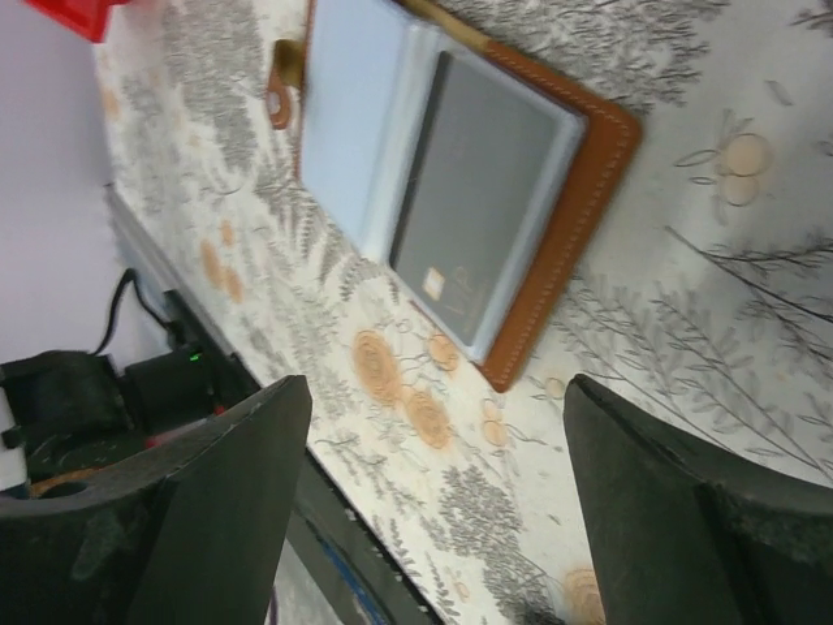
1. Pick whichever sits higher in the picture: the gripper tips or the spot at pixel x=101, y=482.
The gripper tips
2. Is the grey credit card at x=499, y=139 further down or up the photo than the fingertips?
Up
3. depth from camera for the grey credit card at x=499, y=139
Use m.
0.167 m
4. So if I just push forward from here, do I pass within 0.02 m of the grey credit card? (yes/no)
No
